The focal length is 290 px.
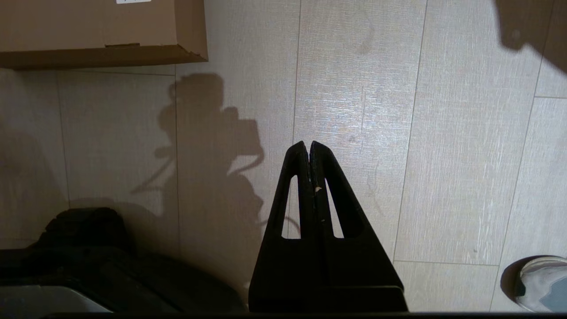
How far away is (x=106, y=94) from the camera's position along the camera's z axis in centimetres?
47.4

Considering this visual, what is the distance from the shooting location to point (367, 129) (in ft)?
1.563

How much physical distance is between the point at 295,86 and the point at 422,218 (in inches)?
12.58

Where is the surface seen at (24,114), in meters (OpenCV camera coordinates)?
(-0.442, -0.078, 0.479)

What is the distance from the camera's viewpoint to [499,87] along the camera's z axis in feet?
1.502

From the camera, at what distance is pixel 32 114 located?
1.570ft

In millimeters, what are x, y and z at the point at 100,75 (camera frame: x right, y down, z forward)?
(-305, -140, 468)

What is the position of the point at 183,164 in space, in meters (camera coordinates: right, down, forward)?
(-0.176, 0.006, 0.494)

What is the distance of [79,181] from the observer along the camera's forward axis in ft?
1.632

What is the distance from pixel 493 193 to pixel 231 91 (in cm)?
48.4

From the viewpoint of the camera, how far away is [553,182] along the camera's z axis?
48.6 cm

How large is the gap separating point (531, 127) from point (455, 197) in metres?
0.165

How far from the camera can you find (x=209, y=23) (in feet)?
1.499

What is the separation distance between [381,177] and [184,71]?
1.230ft

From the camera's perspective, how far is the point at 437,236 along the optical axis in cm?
50.9

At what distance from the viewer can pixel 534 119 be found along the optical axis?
0.465 metres

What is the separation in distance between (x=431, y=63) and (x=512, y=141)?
7.63 inches

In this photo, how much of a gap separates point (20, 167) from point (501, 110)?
0.823 meters
